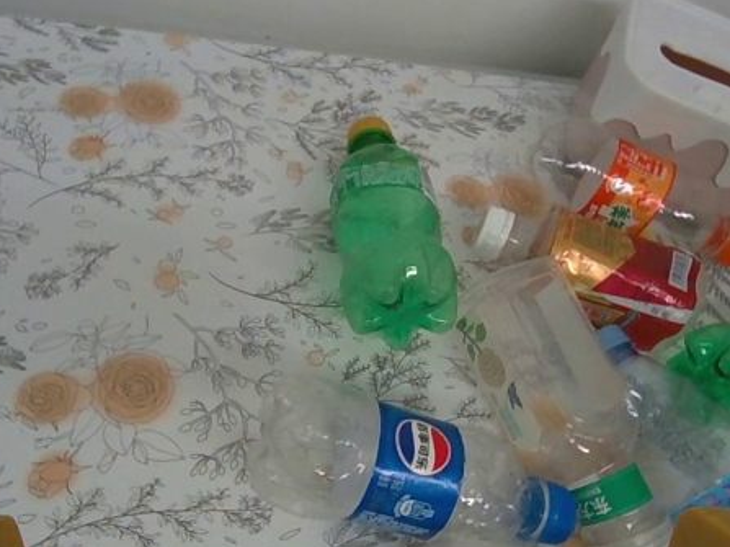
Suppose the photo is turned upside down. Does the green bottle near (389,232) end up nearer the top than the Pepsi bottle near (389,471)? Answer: no
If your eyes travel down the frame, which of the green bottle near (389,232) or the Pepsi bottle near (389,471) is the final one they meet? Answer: the Pepsi bottle
